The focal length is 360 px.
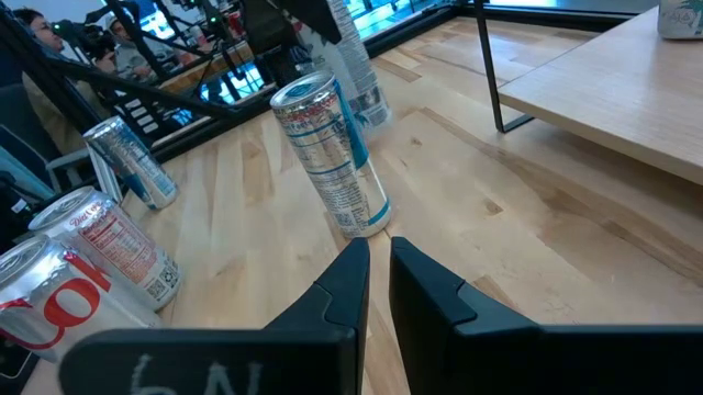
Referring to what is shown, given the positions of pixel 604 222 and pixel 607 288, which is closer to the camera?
pixel 607 288

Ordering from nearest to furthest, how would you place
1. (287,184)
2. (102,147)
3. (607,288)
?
1. (607,288)
2. (287,184)
3. (102,147)

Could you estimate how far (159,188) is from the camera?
0.523 meters

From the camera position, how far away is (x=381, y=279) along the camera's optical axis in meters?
0.249

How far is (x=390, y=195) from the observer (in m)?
0.314

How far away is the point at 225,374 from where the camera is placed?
0.120ft

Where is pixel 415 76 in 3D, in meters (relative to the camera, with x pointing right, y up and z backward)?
(0.097, 0.177, -0.523)

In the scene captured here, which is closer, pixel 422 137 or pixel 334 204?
pixel 334 204

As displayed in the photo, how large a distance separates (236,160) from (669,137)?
48.7 cm

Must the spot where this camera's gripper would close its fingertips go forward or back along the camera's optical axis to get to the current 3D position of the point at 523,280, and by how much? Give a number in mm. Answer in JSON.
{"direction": "forward", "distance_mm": 104}

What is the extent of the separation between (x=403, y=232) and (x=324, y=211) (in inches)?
3.86

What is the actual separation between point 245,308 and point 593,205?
0.263m

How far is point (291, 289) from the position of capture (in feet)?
0.927

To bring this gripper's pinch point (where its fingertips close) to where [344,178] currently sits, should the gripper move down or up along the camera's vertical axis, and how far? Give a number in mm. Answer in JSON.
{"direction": "up", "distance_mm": 33}

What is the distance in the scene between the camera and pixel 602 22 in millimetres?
455

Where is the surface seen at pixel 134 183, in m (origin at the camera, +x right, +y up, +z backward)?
(-0.306, 0.018, -0.506)

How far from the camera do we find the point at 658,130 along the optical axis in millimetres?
218

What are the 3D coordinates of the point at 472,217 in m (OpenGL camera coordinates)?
(0.091, -0.016, -0.264)

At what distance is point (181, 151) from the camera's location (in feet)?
2.361

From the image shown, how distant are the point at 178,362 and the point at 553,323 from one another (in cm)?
20.5

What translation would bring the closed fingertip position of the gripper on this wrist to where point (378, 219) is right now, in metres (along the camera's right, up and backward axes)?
(0.013, 0.000, -0.181)

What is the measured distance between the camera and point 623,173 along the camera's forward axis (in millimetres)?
252

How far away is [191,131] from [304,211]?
1.670 feet

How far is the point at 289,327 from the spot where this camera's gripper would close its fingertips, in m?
0.056

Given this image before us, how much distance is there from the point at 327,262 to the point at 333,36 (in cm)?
22.4

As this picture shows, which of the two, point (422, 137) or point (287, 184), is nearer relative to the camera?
point (422, 137)

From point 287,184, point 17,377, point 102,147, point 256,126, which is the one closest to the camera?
point 17,377
